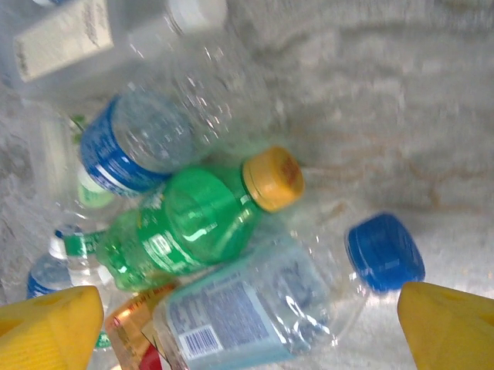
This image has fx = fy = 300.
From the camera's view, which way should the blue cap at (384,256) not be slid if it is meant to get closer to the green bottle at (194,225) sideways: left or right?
right
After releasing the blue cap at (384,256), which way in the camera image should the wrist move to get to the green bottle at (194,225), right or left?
left
